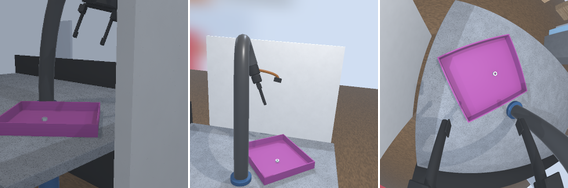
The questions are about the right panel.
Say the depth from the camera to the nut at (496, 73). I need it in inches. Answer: approx. 14.8 inches
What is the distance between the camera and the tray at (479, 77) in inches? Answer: approx. 14.6 inches
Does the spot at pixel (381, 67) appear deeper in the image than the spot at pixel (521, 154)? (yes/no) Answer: no
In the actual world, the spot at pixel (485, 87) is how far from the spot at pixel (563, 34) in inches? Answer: approx. 61.1 inches
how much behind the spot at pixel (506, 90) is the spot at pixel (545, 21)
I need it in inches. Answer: approx. 26.3 inches
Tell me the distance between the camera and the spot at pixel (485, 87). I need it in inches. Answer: approx. 15.1 inches
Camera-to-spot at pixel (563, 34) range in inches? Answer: approx. 29.1 inches
